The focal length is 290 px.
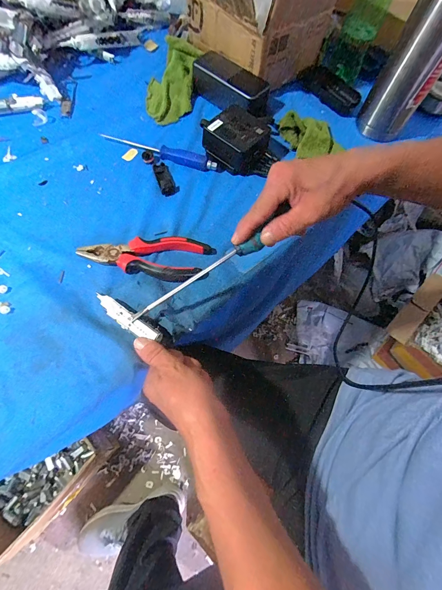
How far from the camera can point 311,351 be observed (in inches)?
38.51

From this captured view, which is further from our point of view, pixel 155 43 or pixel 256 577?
pixel 155 43

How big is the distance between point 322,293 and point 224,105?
70.1cm

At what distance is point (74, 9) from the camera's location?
0.491 m

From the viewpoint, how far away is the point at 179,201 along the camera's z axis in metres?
0.427

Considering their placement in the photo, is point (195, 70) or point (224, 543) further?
point (195, 70)

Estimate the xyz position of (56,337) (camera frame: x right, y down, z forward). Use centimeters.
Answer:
(-19.0, 4.9, 34.0)

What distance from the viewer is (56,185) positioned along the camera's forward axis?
428 mm

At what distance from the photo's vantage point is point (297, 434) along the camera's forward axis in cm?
42.6

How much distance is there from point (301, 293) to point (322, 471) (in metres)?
0.723

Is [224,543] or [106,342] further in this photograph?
[106,342]

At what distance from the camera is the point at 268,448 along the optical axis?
1.392ft

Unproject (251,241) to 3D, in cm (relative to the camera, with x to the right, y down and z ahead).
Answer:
(3.3, -5.7, 31.4)

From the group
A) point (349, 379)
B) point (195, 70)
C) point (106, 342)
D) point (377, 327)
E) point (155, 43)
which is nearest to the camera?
point (106, 342)

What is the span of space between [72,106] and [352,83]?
493mm

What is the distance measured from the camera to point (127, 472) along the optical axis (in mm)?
834

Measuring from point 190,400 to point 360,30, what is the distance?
626mm

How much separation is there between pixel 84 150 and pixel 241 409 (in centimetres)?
46.4

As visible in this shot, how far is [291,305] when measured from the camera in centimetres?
103.9

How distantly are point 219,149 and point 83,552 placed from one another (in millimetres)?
987

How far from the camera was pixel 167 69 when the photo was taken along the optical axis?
51.7 cm

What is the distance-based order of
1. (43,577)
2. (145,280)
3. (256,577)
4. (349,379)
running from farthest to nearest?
(43,577), (349,379), (145,280), (256,577)

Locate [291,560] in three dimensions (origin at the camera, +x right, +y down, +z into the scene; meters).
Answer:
(0.055, 0.207, 0.229)
